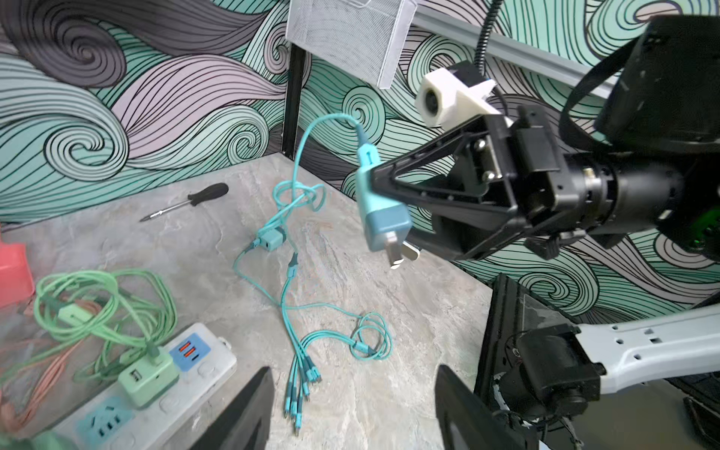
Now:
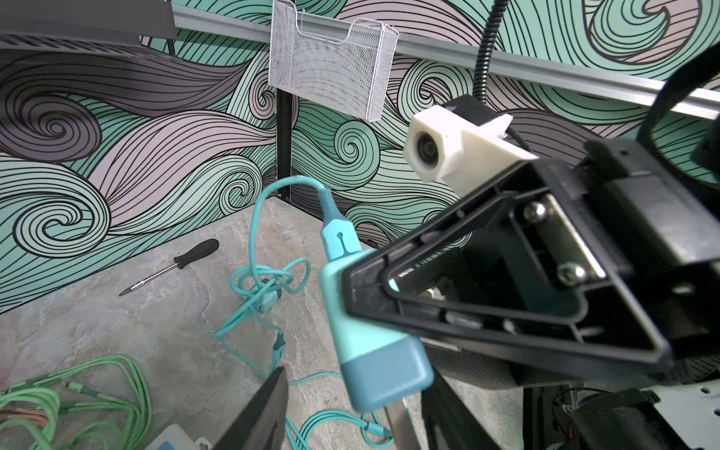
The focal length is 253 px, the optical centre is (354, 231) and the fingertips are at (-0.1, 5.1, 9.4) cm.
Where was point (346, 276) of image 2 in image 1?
[373, 171]
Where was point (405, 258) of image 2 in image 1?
[405, 165]
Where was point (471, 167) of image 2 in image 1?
[458, 118]
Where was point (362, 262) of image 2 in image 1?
[381, 165]
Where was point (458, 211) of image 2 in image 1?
[437, 142]
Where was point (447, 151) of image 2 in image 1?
[444, 105]
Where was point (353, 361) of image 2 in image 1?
[372, 212]
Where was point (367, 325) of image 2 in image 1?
[381, 197]
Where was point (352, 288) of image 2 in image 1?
[375, 177]
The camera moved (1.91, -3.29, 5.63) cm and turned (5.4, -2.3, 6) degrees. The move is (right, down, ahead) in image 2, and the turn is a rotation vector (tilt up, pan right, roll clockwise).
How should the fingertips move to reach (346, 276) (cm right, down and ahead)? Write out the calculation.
Same point in image 1: (373, 171)
Lens distortion: small, but non-square pixels can throw off triangulation
Estimated depth ≈ 8.3 cm
Right of the camera = (x - centre x) · depth / focal length = (346 - 354) · 8.3 / 253 = -0.3 cm
Down from the camera = (y - centre y) · depth / focal length = (276 - 231) · 8.3 / 253 = 1.5 cm
Offset = (right, down, depth) - fingertips = (-0.3, 1.5, 8.3) - (-0.1, 5.1, 9.4) = (-0.2, -3.6, -1.1) cm
Is that point where the fingertips would close? no
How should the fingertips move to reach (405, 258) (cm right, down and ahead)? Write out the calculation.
Same point in image 1: (405, 165)
Lens distortion: small, but non-square pixels can throw off triangulation
Estimated depth ≈ 8.6 cm
Right of the camera = (x - centre x) · depth / focal length = (405 - 354) · 8.6 / 253 = 1.7 cm
Down from the camera = (y - centre y) · depth / focal length = (258 - 231) · 8.6 / 253 = 0.9 cm
Offset = (right, down, depth) - fingertips = (1.7, 0.9, 8.6) - (-0.1, 5.1, 9.4) = (1.8, -4.2, -0.8) cm
Is that point where the fingertips would close? no
